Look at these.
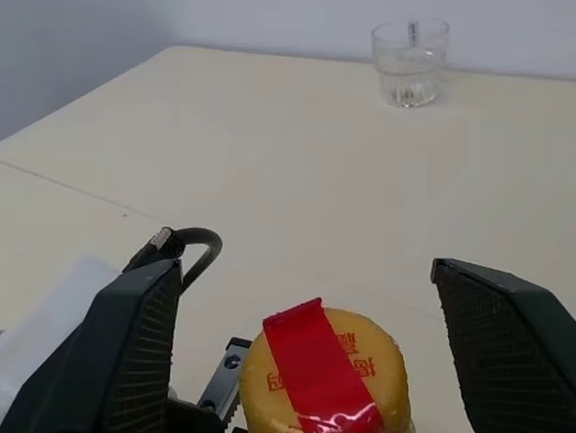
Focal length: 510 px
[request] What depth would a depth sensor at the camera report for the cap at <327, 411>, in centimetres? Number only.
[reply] 7.5
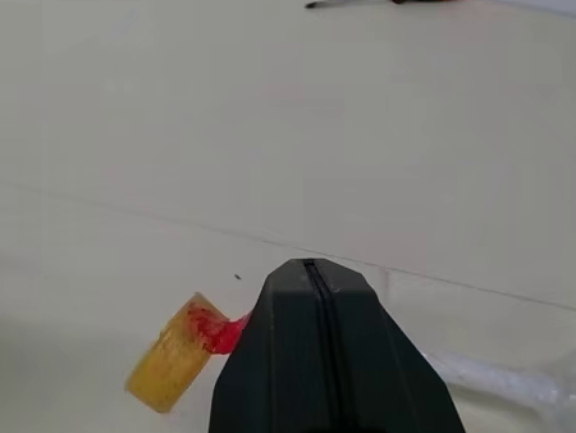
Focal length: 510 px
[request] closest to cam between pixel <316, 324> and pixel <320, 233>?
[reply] pixel <316, 324>
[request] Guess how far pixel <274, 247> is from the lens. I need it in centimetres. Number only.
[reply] 30.7
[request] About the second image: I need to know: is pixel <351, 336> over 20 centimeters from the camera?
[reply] No
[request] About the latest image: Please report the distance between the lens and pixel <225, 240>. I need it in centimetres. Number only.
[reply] 30.6
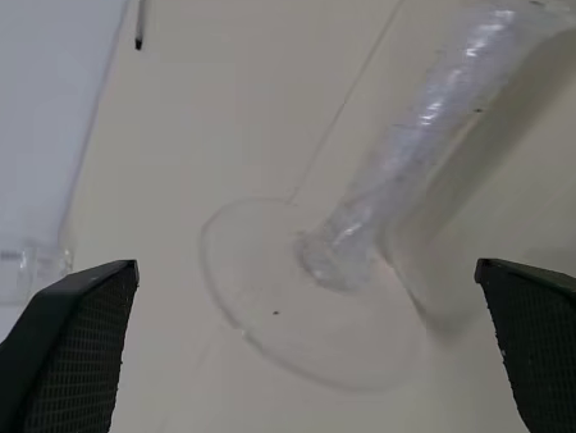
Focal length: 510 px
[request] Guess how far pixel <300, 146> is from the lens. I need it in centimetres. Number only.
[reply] 21.2
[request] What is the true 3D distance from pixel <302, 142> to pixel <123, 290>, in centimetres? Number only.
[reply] 13.5
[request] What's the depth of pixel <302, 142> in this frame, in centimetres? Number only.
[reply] 21.1
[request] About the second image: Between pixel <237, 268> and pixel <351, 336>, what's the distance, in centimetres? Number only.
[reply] 22.8
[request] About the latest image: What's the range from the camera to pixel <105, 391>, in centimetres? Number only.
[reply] 7.7
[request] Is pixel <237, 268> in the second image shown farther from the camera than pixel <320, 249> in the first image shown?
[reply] No
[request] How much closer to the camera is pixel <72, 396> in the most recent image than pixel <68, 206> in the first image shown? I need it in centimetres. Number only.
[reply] 46.1
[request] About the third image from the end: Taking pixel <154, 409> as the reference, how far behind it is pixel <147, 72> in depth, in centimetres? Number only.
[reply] 72.2
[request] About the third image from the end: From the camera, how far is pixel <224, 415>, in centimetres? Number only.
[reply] 18.7
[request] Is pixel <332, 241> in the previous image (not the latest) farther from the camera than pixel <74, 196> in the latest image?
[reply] No
